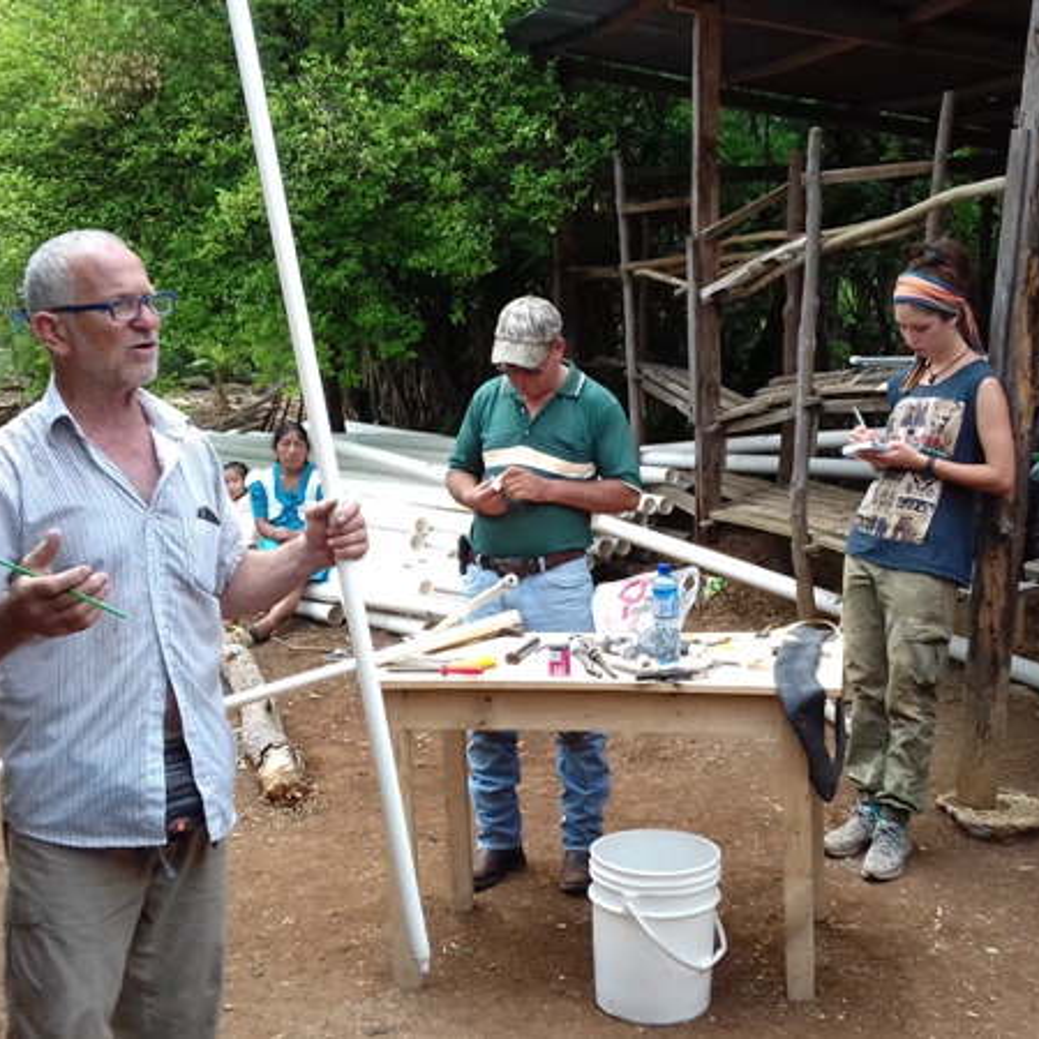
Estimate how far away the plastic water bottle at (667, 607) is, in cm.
396.1
